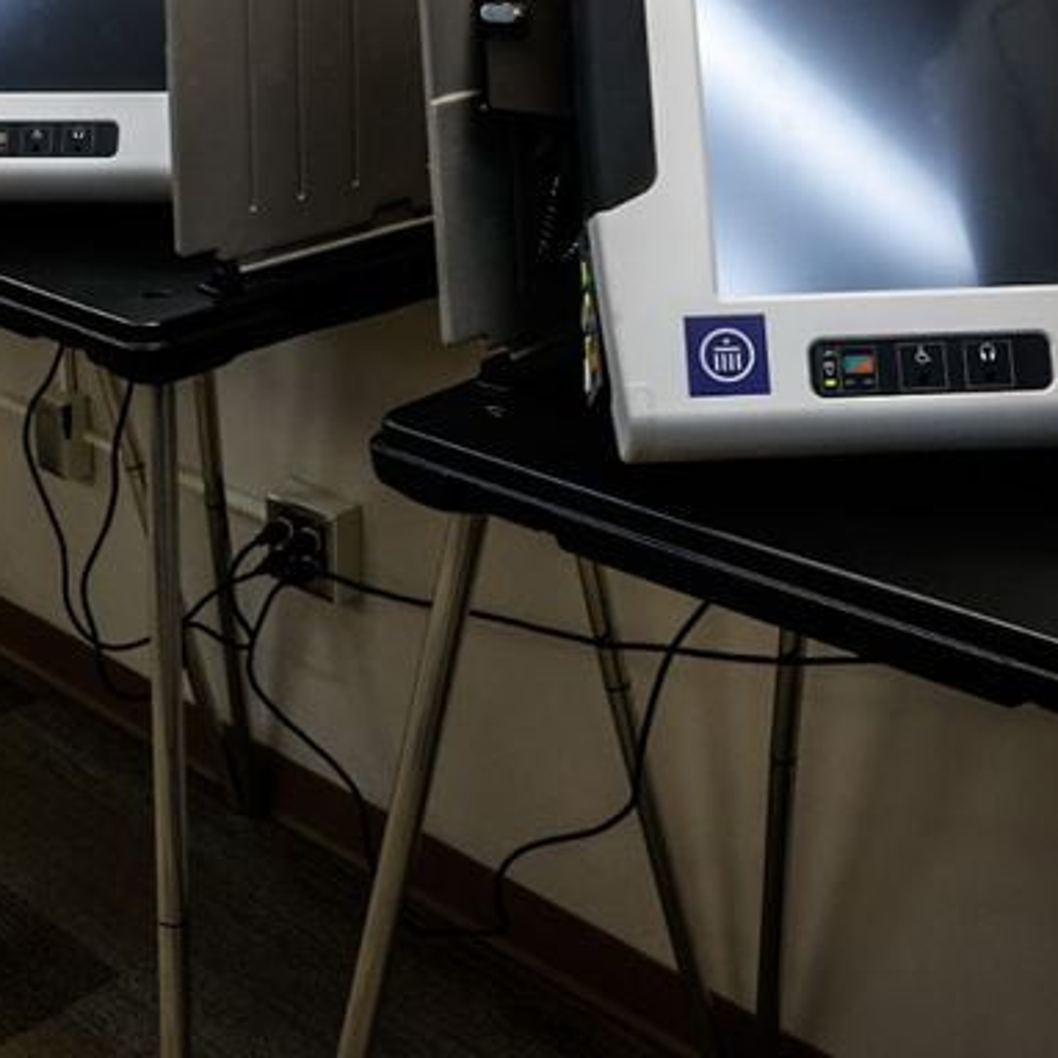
<question>Give me the range from the camera to the black table top at pixel (x=1056, y=567). No need to be exact.</question>
<answer>128 cm</answer>
<question>Give me the range from the camera to the control button panel at pixel (x=932, y=366). No need to be exact.</question>
<answer>136 cm</answer>
<question>Give me the range from the camera to the surface at (x=1023, y=316). No need to be exact.</question>
<answer>137 cm</answer>
<question>Give me the range from the camera to the surface at (x=332, y=103). No need to be exact.</question>
<answer>183 cm</answer>
<question>Give me the range from the camera to the surface at (x=725, y=675). No need to be exact.</question>
<answer>219 cm</answer>
<question>Give me the range from the camera to the surface at (x=954, y=446). No need to be exact.</question>
<answer>137 cm</answer>
<question>What's the distance between the black table top at pixel (x=1056, y=567) and the control button panel at pixel (x=932, y=366)? No need to be exact.</question>
<answer>14 cm</answer>
